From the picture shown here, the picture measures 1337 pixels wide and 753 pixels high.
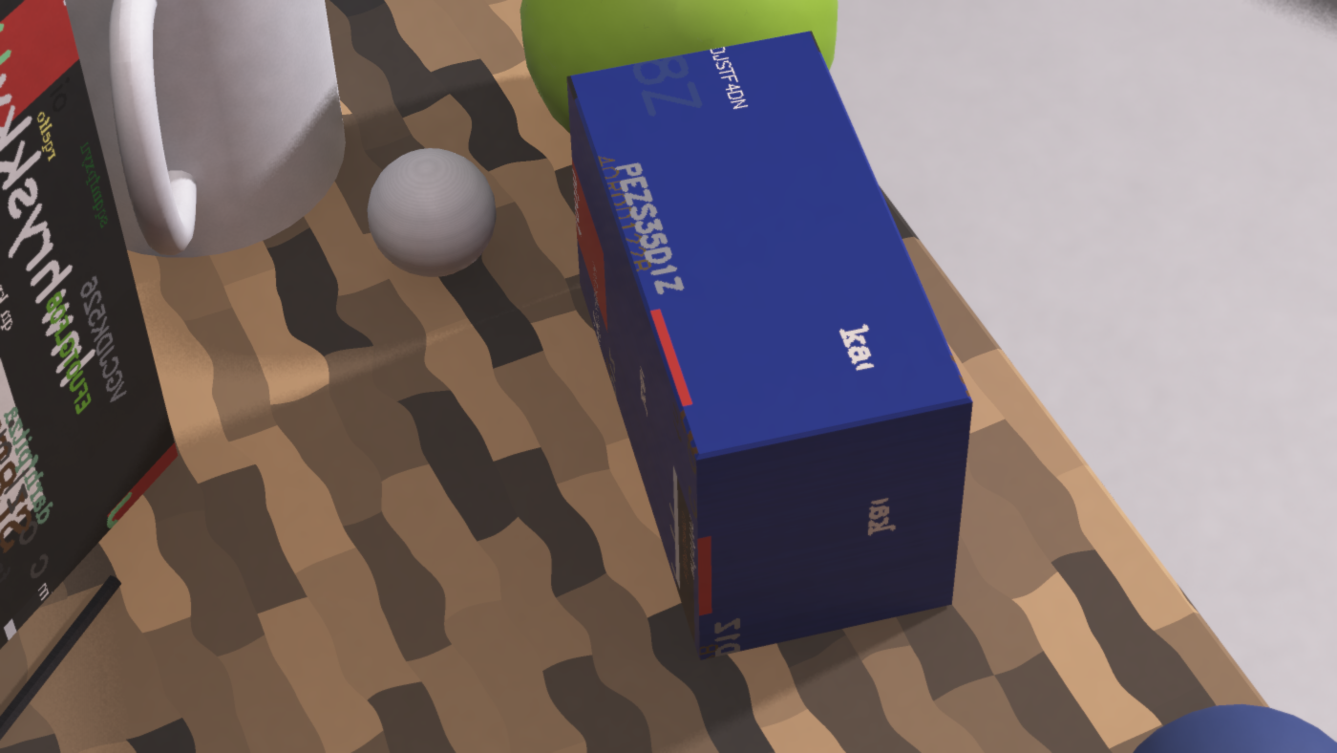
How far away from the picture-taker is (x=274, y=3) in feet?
2.136

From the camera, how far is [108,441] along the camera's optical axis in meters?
0.620

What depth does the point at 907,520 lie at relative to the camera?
1.930 ft

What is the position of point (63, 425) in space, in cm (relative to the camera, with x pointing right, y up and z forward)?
(-13.6, -1.1, 60.1)

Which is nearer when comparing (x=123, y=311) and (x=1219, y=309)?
(x=123, y=311)

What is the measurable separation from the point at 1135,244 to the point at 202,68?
1325 millimetres

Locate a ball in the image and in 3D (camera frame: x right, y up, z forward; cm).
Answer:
(432, 212), at (-5.9, 4.1, 66.5)

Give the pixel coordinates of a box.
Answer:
(767, 344)

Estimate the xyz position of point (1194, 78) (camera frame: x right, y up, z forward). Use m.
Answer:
(0.395, 0.223, 2.008)

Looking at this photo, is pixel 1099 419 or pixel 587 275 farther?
pixel 1099 419

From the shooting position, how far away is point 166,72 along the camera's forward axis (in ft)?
2.123

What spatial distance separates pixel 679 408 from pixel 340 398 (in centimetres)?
13.0

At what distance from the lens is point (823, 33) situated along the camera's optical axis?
26.69 inches

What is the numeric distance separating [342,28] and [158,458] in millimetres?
164

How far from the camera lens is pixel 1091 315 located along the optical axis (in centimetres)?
185.3

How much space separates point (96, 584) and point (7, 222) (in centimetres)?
10.9

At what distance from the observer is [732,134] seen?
2.021 ft

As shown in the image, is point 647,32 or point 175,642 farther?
point 647,32

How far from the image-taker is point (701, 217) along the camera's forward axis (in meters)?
0.599
